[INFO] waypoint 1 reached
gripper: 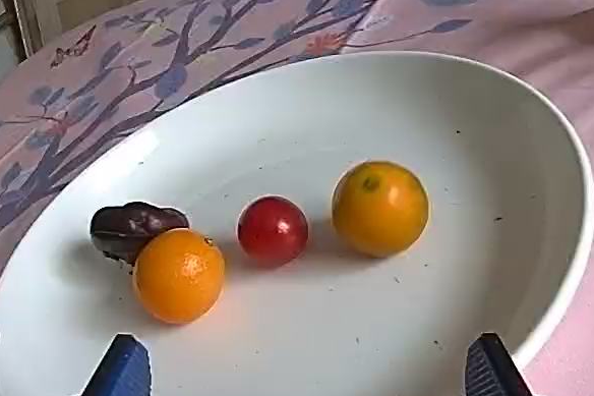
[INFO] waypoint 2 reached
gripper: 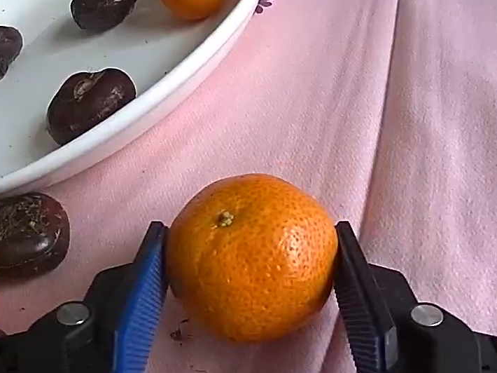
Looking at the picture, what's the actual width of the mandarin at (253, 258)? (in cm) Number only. 4.3
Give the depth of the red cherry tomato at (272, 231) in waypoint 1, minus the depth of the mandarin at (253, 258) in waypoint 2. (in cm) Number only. 15.6
